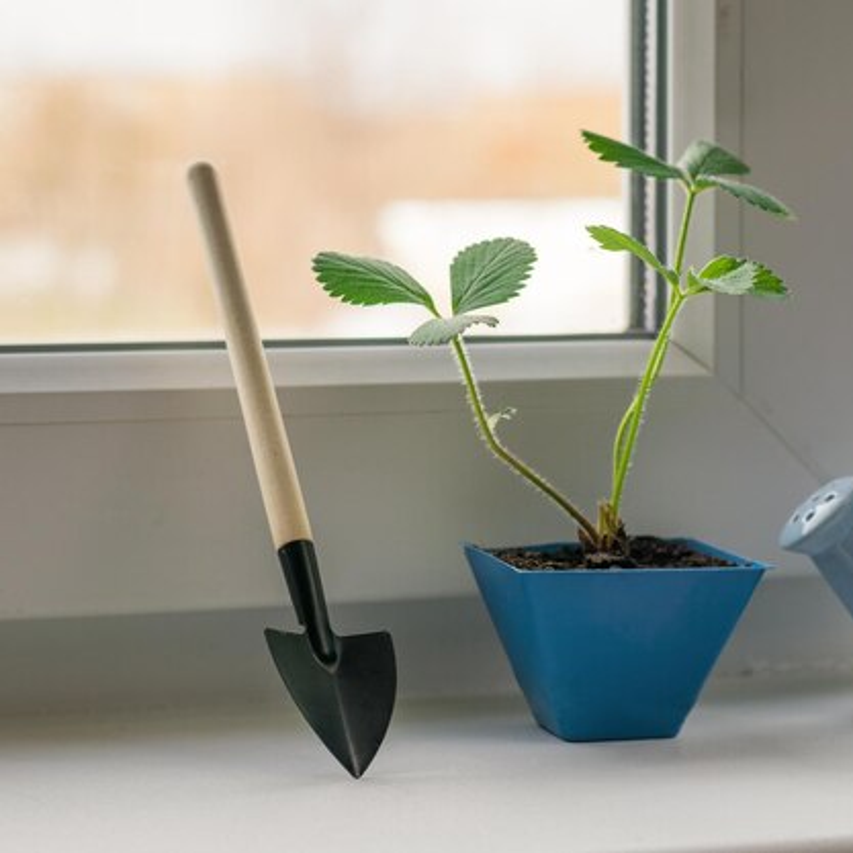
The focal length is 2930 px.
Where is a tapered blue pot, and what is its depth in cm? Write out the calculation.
Position in the image: (614, 639)
Opposite edges: (504, 643), (731, 633)
Span in pixels = sqrt((731 - 504)**2 + (643 - 633)**2) = 227 px
Physical span ~ 7.6 cm
Distance from the camera = focal length * physical span / span in pixels = 2930 * 7.6 / 227 = 98.1 cm
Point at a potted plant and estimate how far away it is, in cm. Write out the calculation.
Position in the image: (604, 581)
Opposite edges: (584, 131), (620, 737)
Span in pixels = sqrt((620 - 584)**2 + (737 - 131)**2) = 607 px
Physical span ~ 20.3 cm
Distance from the camera = focal length * physical span / span in pixels = 2930 * 20.3 / 607 = 98.0 cm
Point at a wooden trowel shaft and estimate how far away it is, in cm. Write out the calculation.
Position in the image: (250, 369)
Opposite edges: (197, 164), (295, 541)
Span in pixels = sqrt((295 - 197)**2 + (541 - 164)**2) = 390 px
Physical span ~ 13.0 cm
Distance from the camera = focal length * physical span / span in pixels = 2930 * 13.0 / 390 = 97.7 cm
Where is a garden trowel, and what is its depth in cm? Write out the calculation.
Position in the image: (311, 655)
Opposite edges: (195, 170), (361, 772)
Span in pixels = sqrt((361 - 195)**2 + (772 - 170)**2) = 624 px
Physical span ~ 20.6 cm
Distance from the camera = focal length * physical span / span in pixels = 2930 * 20.6 / 624 = 96.7 cm
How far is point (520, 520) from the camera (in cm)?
106.2
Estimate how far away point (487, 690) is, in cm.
108.1
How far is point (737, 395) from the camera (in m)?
1.089
